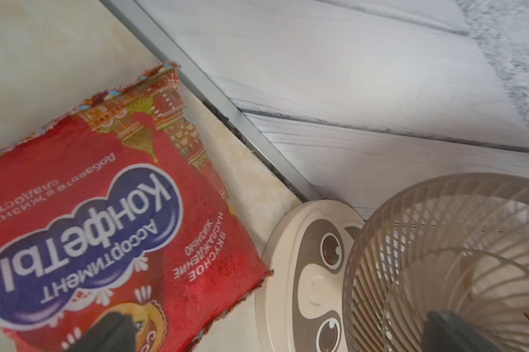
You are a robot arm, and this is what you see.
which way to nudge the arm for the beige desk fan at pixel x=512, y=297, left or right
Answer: right
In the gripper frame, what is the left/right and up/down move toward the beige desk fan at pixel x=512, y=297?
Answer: It's 179 mm right and 115 mm down in the gripper's frame.
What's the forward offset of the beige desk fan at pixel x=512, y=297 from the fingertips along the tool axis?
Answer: Looks like 90 mm.
